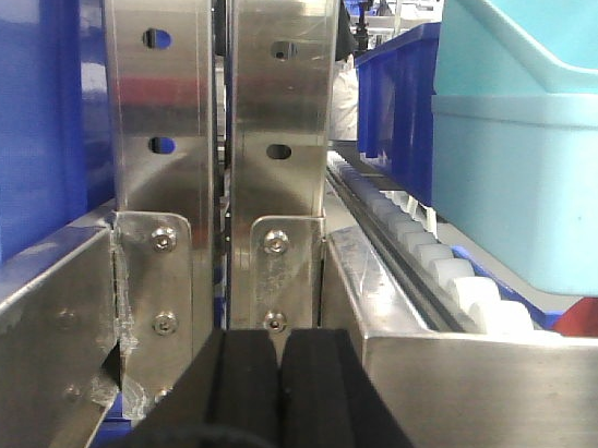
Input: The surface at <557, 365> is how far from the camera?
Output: ~16.6 centimetres
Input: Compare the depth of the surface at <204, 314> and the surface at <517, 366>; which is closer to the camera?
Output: the surface at <517, 366>
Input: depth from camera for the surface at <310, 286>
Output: ~30.1 centimetres
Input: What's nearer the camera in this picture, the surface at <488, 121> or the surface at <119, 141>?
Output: the surface at <119, 141>
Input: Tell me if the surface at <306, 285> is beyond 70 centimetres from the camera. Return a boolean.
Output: false
